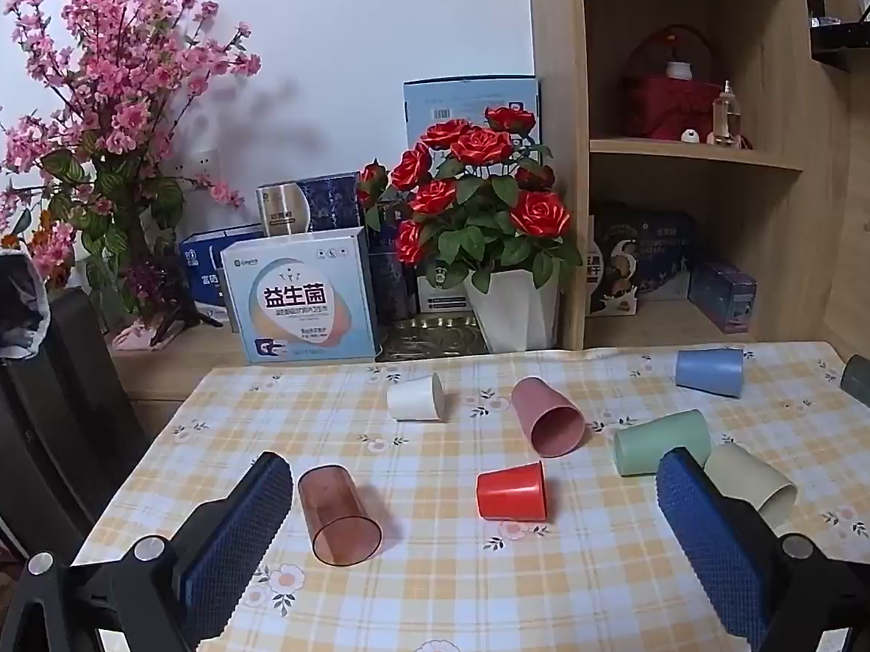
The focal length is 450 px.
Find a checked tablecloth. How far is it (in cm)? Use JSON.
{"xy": [475, 607], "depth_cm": 35.9}
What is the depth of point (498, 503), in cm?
43.3
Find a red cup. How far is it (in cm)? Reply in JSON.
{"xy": [512, 491], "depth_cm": 43.2}
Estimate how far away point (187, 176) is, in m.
0.97
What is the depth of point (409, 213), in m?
0.83
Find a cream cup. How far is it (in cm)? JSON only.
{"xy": [751, 480], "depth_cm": 39.0}
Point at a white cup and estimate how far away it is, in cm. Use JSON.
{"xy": [416, 398], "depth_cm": 59.9}
